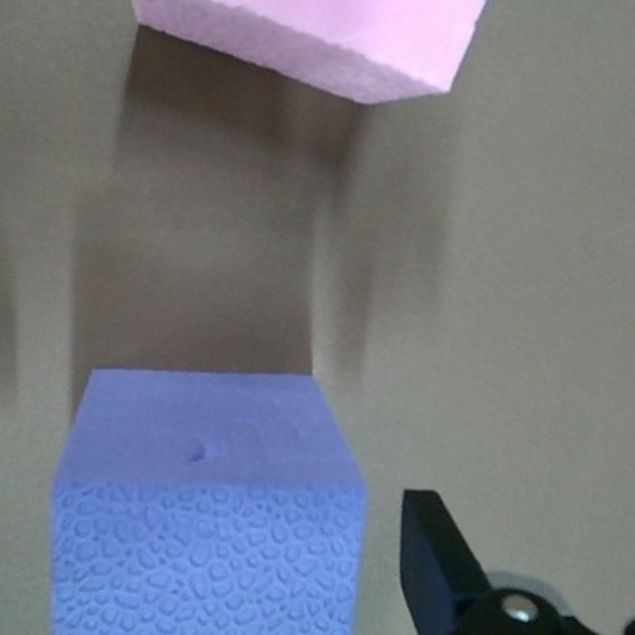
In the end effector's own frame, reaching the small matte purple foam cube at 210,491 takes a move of 0 inches right, 1 inch up and 1 inch back.
